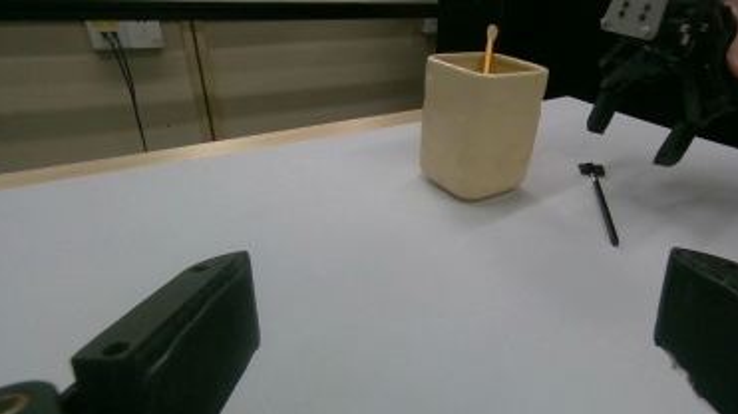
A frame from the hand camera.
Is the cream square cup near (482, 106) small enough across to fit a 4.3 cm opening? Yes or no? no
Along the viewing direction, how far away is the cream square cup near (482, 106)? 32.9 cm
